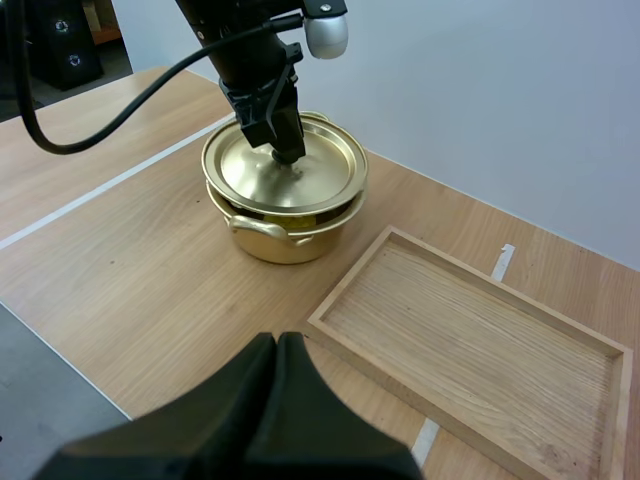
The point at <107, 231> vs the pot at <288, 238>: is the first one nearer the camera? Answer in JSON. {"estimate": false}
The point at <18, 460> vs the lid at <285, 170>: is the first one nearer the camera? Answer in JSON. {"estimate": false}
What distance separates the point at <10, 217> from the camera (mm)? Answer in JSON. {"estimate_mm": 431}
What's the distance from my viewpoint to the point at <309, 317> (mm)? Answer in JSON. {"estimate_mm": 351}
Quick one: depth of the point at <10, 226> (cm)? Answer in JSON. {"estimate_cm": 42.2}
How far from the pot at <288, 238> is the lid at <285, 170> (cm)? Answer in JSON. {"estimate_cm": 7.7}
